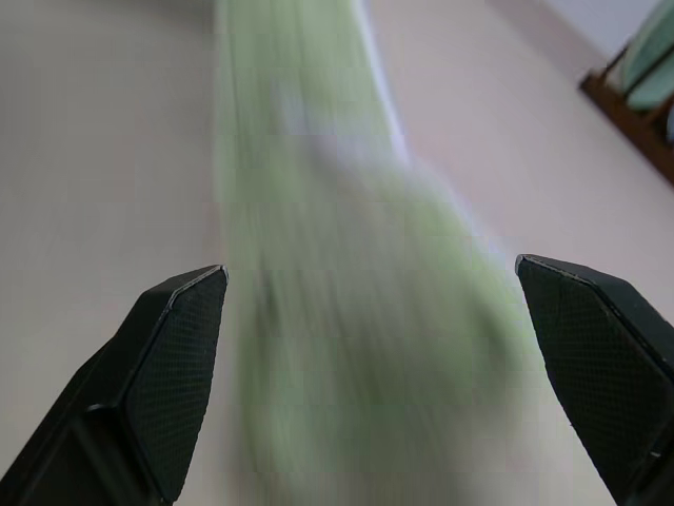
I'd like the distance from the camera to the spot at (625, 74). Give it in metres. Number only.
0.444
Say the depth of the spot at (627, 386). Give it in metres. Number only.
0.066
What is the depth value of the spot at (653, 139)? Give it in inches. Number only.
16.0
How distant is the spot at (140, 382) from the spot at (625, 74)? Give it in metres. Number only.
0.557
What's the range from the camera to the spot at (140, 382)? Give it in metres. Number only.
0.061
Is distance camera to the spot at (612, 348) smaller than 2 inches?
No
